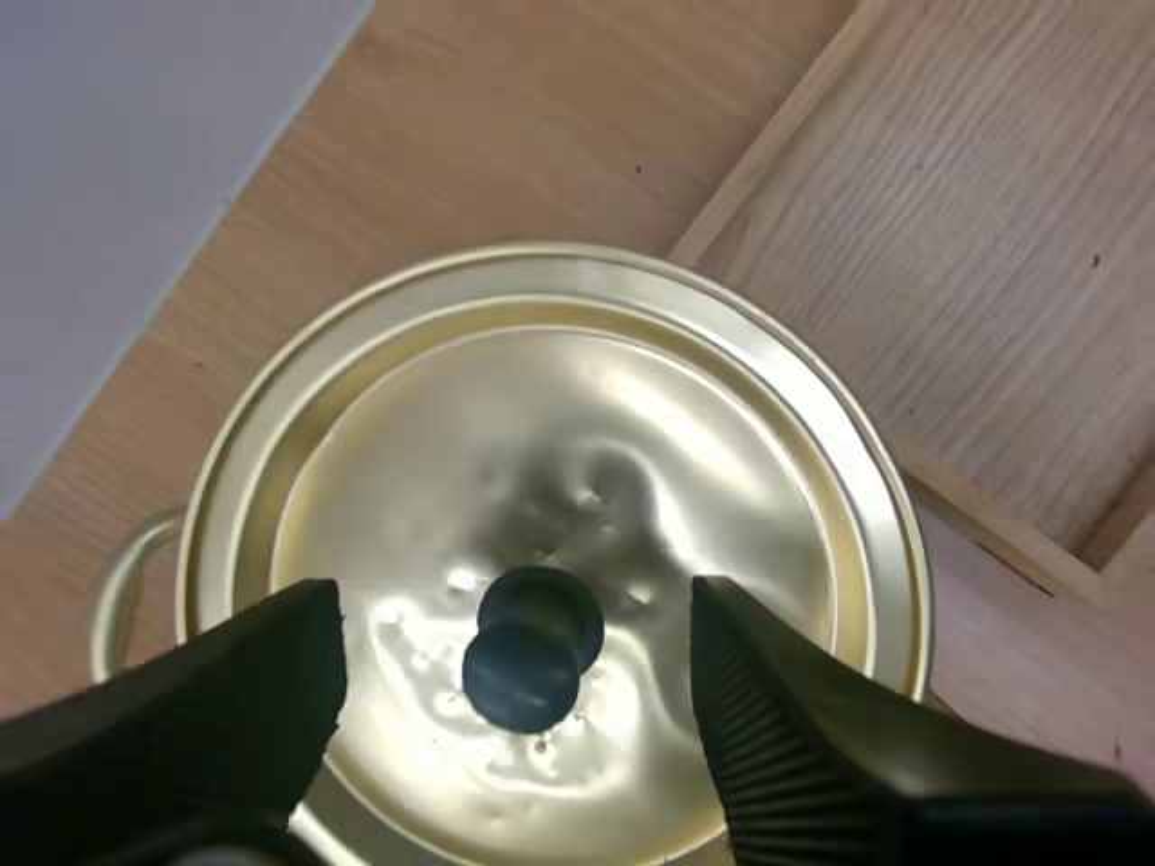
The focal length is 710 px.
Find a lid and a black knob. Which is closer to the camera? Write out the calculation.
Lid: pixel (583, 414), depth ≈ 14.5 cm
Black knob: pixel (538, 639), depth ≈ 12.3 cm
Comparison: 12.3 < 14.5
Answer: black knob
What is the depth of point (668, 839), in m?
0.15
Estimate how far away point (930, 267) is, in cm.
21.8
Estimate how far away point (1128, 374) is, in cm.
21.1
